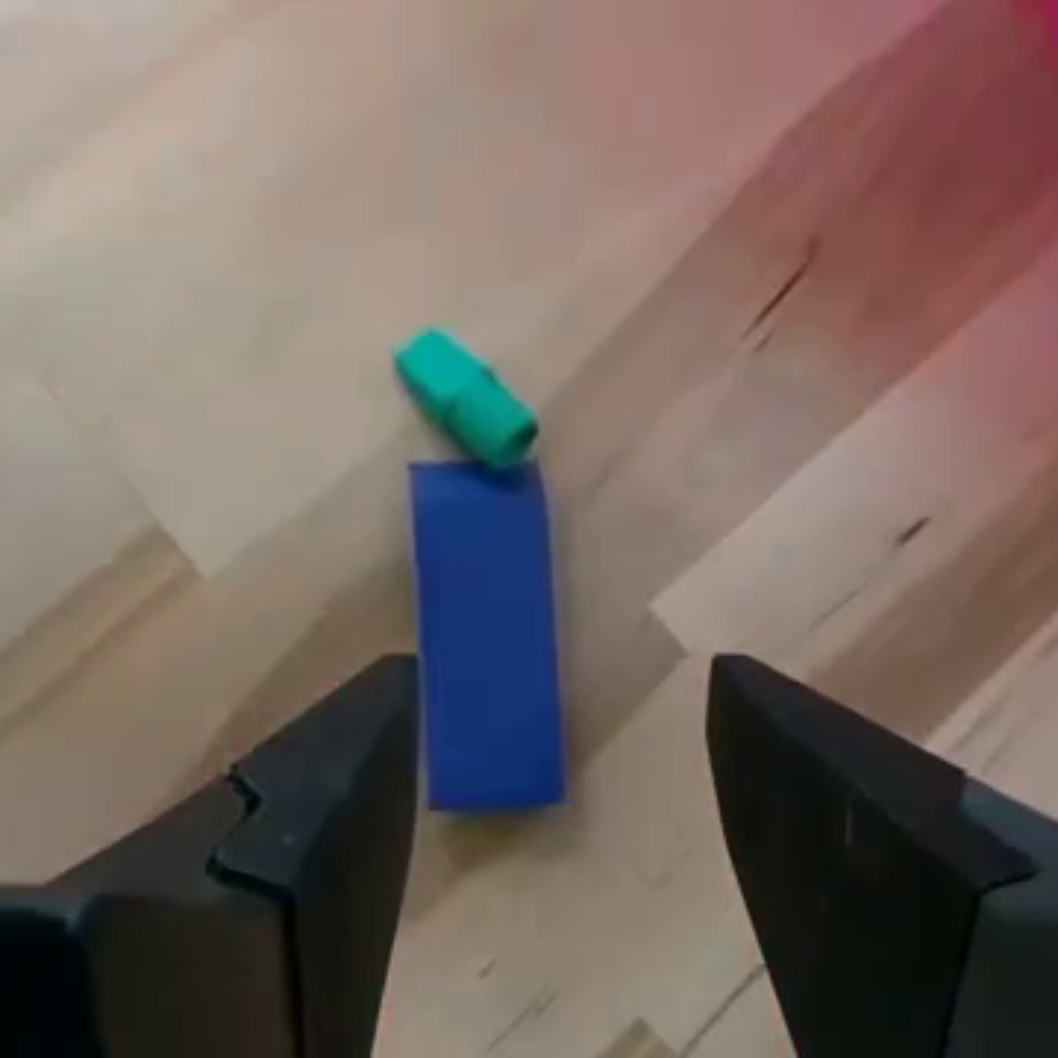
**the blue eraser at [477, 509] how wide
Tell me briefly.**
Measured across, the blue eraser at [477, 509] comes to 2 cm.

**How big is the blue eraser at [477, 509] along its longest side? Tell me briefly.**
The maximum extent of the blue eraser at [477, 509] is roughly 5 cm.

